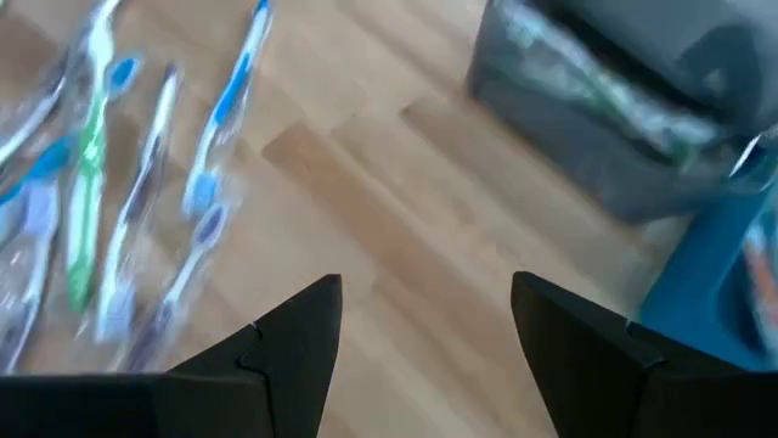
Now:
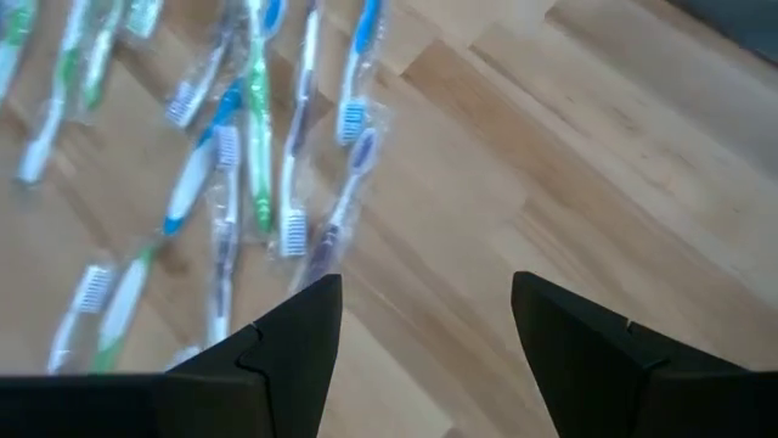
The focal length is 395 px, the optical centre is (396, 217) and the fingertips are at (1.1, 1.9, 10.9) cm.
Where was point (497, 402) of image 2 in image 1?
out of view
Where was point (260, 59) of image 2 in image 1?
[100, 118]
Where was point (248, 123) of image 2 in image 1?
[74, 185]
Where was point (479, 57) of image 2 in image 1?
[338, 144]
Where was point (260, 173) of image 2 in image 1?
[80, 243]
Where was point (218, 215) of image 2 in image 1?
[12, 291]
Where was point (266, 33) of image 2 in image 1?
[112, 92]
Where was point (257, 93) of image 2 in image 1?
[88, 155]
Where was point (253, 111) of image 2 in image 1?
[82, 174]
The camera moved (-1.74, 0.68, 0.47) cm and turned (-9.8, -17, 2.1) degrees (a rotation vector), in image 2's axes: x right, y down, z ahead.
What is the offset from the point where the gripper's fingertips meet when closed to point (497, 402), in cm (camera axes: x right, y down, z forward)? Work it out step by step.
In image 1: out of view, so can't triangulate
Estimated depth ≈ 21.2 cm
Right of the camera = (x - centre x) * depth / focal length = (497 - 396) * 21.2 / 395 = 5.4 cm
Down from the camera = (y - centre y) * depth / focal length = (402 - 217) * 21.2 / 395 = 9.9 cm
From the fingertips = (right, down, depth) - fingertips = (5.4, 9.9, 21.2) - (1.1, 1.9, 10.9) = (4.3, 8.0, 10.3) cm
Between the fingers? no
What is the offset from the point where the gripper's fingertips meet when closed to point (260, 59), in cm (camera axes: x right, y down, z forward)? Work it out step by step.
In image 1: (100, 118)
Lens distortion: small, but the parallax is too slight for a reliable depth
Estimated depth ≈ 26.4 cm
Right of the camera ≈ -9.2 cm
Down from the camera ≈ -10.7 cm
From the fingertips = (right, down, depth) - fingertips = (-9.2, -10.7, 26.4) - (1.1, 1.9, 10.9) = (-10.3, -12.6, 15.5) cm
Between the fingers? no
